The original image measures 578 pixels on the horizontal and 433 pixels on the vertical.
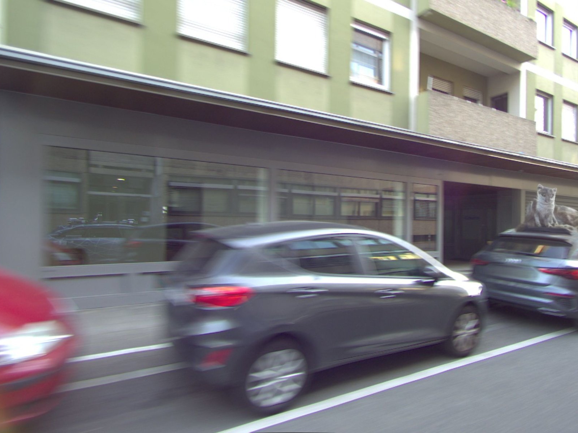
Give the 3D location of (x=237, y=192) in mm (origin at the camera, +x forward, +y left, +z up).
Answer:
(12311, 1764, 808)

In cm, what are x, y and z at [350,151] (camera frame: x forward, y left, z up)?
(793, -137, 141)

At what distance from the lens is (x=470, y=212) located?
46.8ft

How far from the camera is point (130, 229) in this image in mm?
10517

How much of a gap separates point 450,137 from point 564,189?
7.39 m

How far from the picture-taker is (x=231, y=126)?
6.58 meters

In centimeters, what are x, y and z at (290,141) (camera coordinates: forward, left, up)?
(722, -4, 145)

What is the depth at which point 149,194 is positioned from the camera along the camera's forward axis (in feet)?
35.3

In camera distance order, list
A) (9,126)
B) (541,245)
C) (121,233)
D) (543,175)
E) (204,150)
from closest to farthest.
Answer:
(9,126), (541,245), (204,150), (121,233), (543,175)

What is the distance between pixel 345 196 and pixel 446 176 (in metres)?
5.21

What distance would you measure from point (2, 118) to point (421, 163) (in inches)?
331

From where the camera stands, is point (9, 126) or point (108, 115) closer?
point (9, 126)

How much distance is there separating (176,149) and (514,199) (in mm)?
11300

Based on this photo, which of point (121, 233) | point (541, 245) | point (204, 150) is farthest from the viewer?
point (121, 233)

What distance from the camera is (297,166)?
23.7 ft

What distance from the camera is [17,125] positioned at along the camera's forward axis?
4.96 m

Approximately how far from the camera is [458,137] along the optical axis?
918 centimetres

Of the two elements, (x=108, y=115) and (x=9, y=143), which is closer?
(x=9, y=143)

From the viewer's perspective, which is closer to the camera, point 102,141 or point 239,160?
point 102,141

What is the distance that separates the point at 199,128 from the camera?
626 centimetres

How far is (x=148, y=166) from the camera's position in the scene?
10.7m

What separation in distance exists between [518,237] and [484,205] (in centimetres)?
921

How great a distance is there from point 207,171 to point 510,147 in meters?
9.31
